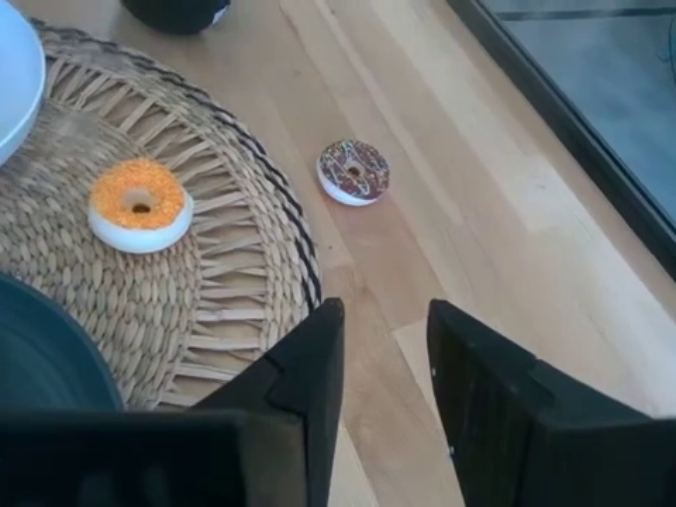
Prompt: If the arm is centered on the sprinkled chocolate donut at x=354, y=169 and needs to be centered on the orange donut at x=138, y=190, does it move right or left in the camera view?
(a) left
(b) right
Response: (a)

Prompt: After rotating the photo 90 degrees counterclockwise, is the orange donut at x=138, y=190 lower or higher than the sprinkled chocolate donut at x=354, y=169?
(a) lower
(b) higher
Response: (a)

